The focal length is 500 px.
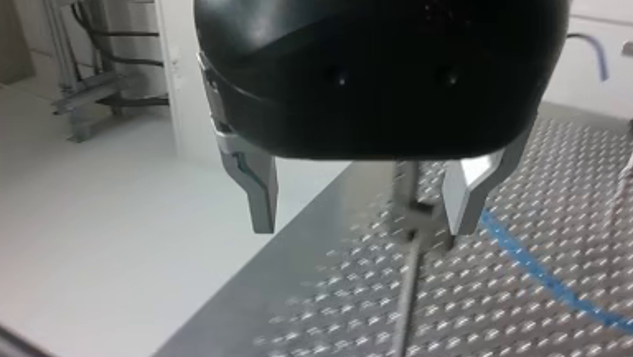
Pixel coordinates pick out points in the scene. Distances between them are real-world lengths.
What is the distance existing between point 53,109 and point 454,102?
193.4 cm

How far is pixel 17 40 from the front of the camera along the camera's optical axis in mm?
2295

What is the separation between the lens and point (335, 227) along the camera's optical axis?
1.362 feet

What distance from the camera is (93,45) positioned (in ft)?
6.17

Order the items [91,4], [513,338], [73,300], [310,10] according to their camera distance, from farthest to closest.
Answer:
[91,4]
[73,300]
[513,338]
[310,10]

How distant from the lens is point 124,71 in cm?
199.9

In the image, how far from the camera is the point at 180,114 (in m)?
1.72

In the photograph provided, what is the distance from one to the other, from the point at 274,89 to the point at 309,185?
1.52 meters

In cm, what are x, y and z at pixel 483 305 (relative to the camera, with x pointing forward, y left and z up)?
(34.6, -11.7, -8.9)

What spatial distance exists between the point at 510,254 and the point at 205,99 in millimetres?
1374

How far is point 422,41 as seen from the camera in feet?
0.25

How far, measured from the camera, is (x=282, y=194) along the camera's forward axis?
1.67m

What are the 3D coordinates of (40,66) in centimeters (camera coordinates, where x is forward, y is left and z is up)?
(236.5, 127.8, 51.8)

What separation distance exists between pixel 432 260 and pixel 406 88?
0.32 metres

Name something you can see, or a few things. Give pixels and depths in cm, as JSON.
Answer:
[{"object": "small clip", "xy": [416, 219], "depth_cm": 22.4}]

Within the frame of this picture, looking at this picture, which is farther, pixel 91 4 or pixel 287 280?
pixel 91 4

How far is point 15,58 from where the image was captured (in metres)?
2.31

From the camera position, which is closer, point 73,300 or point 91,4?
point 73,300
